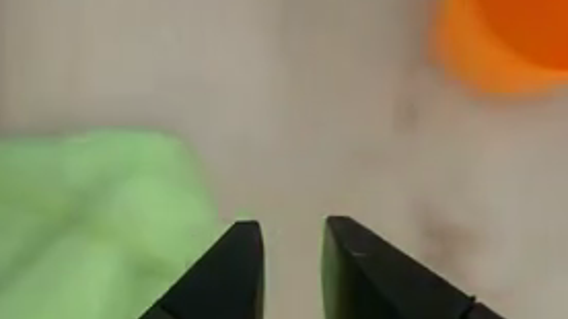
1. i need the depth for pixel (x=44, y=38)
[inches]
around 15 inches
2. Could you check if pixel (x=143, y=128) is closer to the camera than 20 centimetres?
nope
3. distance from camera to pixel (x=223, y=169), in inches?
around 15 inches
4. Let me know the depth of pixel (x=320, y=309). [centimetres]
around 38 centimetres
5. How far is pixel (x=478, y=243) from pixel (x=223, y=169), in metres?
around 0.14 metres
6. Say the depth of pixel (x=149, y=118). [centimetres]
around 38 centimetres
